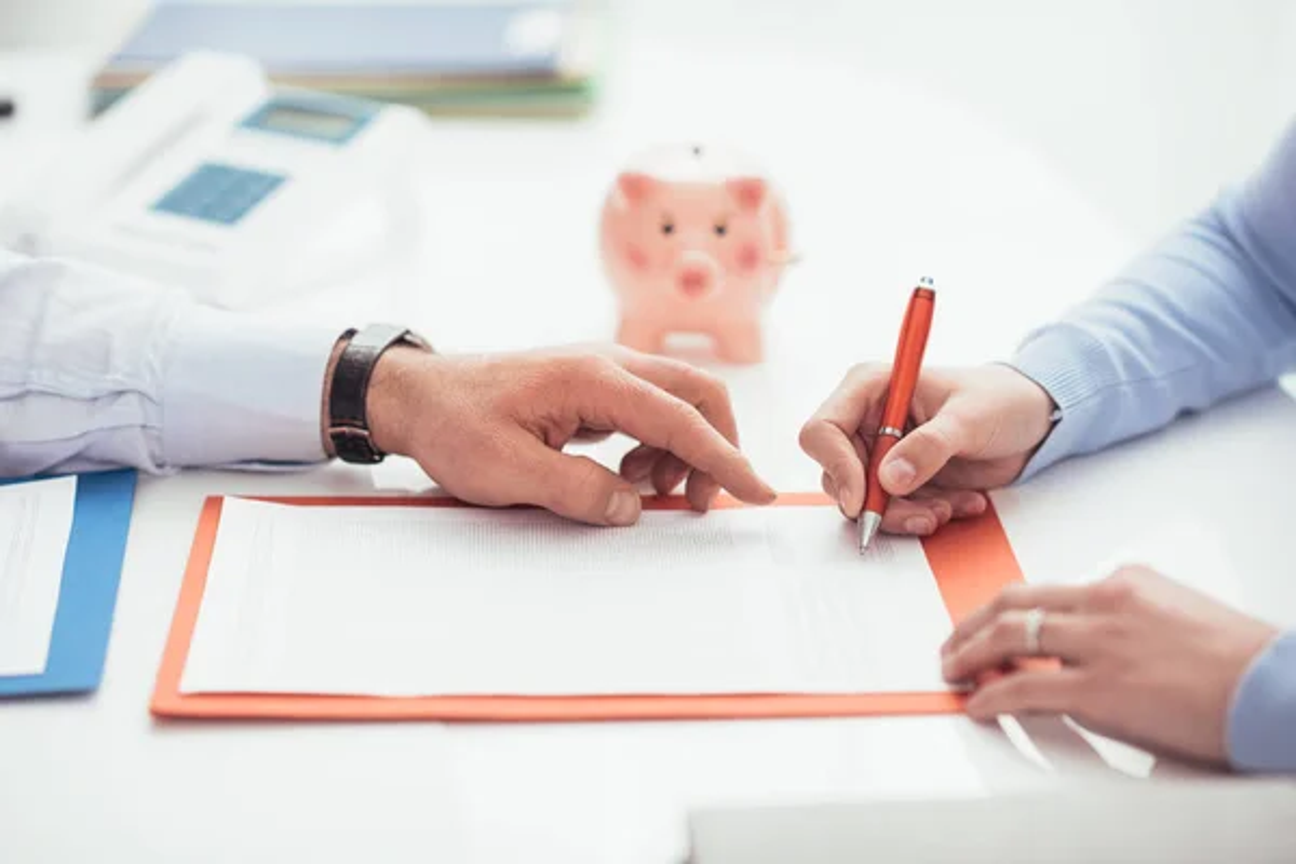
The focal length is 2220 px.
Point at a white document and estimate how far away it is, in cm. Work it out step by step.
Position in the image: (558, 603)
Edges: (208, 603), (947, 616)
Size in the image = √((947 − 208)² + (616 − 603)²) = 739 px
Real size ≈ 27.9 cm
Depth = focal length × real size / size in the image = 2220 × 27.9 / 739 = 83.8 cm
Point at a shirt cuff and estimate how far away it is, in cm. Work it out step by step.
Position in the image: (243, 389)
Edges: (163, 400), (322, 381)
Size in the image = √((322 − 163)² + (400 − 381)²) = 160 px
Real size ≈ 6.7 cm
Depth = focal length × real size / size in the image = 2220 × 6.7 / 160 = 93.0 cm
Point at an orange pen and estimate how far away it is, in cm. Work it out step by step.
Position in the image: (897, 402)
Edges: (860, 551), (927, 279)
Size in the image = √((927 − 860)² + (551 − 279)²) = 280 px
Real size ≈ 11.4 cm
Depth = focal length × real size / size in the image = 2220 × 11.4 / 280 = 90.4 cm
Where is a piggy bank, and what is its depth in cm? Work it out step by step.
Position in the image: (694, 249)
Edges: (679, 145), (718, 357)
Size in the image = √((718 − 679)² + (357 − 145)²) = 216 px
Real size ≈ 9.6 cm
Depth = focal length × real size / size in the image = 2220 × 9.6 / 216 = 98.7 cm
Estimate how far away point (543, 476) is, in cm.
88.2
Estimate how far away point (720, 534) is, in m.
0.885
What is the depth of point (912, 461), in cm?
87.7
